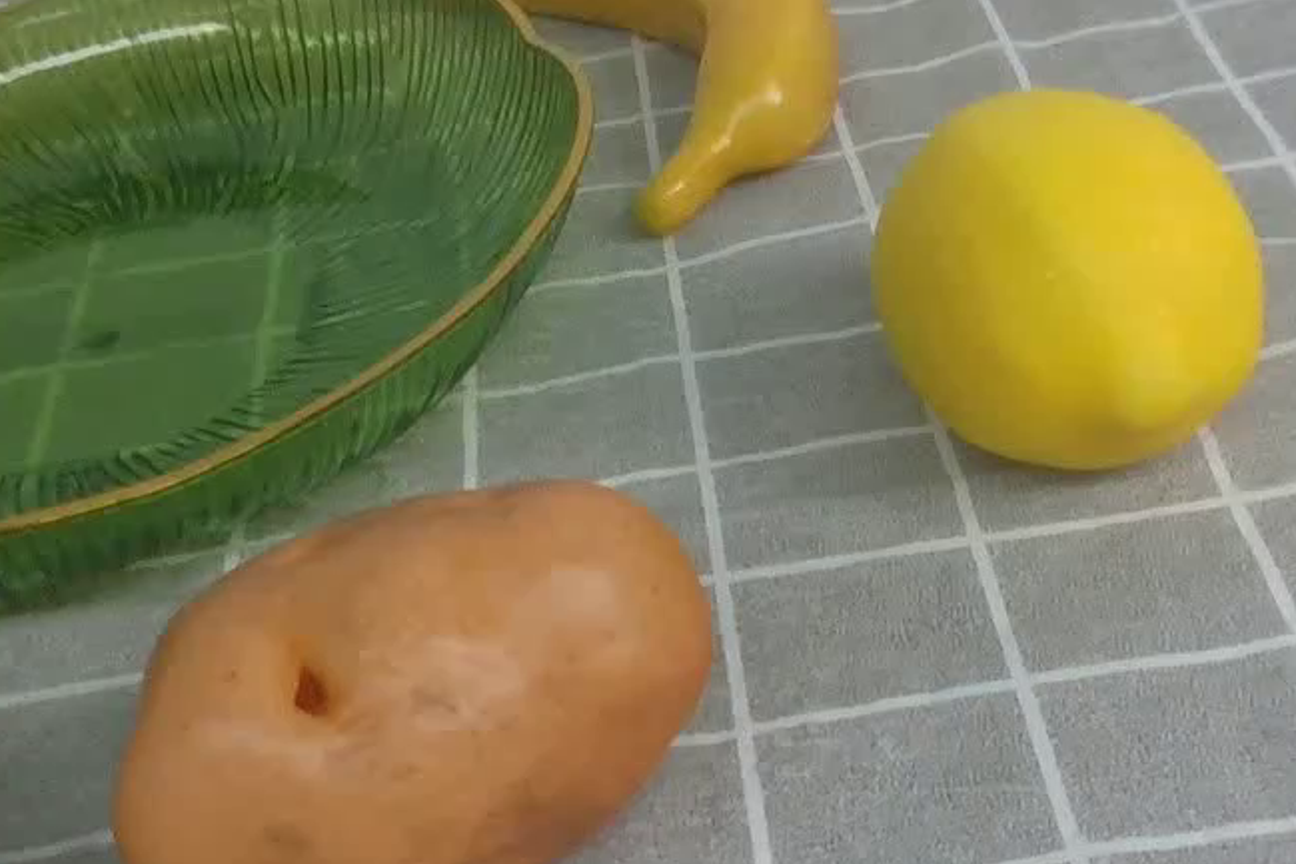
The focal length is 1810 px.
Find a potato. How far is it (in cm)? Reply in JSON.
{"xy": [426, 685], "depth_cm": 24.8}
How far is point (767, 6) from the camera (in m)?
0.454
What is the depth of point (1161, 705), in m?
0.297
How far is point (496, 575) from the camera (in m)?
0.256
